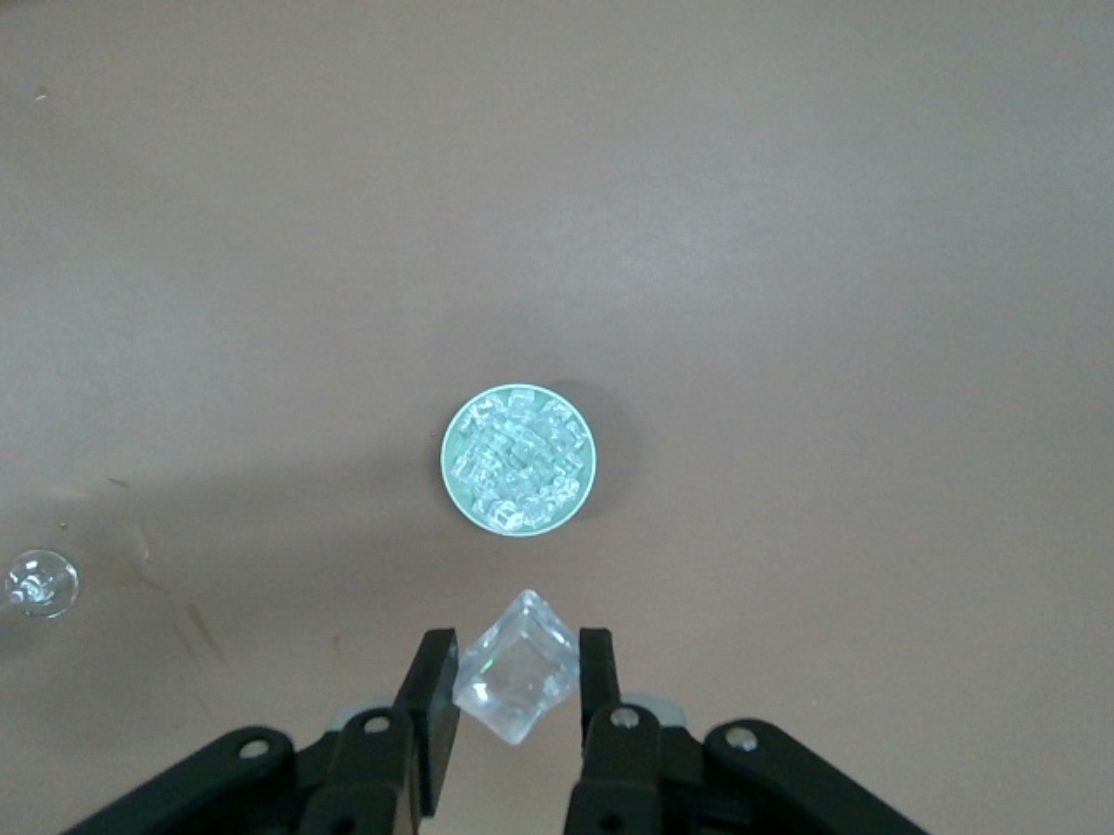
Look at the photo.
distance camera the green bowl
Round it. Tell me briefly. 60 centimeters or so.
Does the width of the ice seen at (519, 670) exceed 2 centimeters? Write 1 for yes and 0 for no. 1
